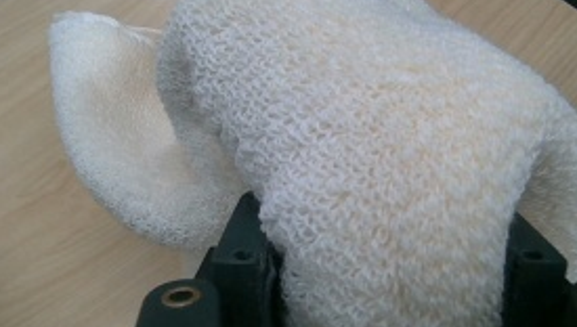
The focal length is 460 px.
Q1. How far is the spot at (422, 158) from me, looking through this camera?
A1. approximately 7.1 centimetres

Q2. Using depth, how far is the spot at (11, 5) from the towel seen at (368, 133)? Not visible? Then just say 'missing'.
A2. approximately 40.9 centimetres

